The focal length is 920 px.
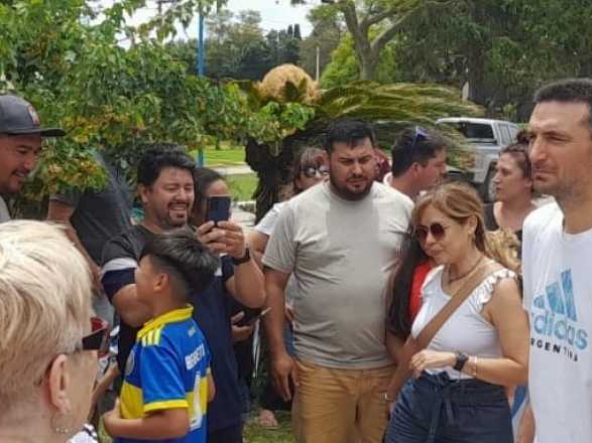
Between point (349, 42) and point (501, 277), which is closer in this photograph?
point (501, 277)

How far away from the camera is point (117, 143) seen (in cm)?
457

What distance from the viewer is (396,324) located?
4570mm

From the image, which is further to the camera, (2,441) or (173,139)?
(173,139)

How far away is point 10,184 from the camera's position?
388cm

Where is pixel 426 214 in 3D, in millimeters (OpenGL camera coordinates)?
(589, 30, -4189)

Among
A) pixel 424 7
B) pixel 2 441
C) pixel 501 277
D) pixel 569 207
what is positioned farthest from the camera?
pixel 424 7

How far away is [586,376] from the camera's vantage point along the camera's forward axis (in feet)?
9.64

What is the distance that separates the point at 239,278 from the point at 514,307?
48.1 inches

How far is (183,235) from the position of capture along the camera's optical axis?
366 cm

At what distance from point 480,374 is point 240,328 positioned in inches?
58.9

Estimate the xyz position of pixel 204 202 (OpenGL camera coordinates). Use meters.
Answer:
(-0.52, 0.11, -5.23)

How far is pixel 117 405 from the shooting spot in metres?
3.55

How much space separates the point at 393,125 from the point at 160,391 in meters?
4.74

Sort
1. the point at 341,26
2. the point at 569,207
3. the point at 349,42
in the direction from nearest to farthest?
the point at 569,207 < the point at 349,42 < the point at 341,26

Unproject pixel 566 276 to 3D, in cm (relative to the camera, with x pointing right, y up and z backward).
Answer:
(89, -18, -304)

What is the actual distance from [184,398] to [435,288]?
1.40 m

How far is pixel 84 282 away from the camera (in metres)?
1.80

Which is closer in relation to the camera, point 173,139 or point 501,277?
point 501,277

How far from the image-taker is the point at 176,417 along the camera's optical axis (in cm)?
328

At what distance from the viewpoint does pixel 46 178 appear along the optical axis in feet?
14.5

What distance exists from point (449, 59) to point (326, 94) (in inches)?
1153

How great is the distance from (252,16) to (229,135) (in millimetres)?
70935
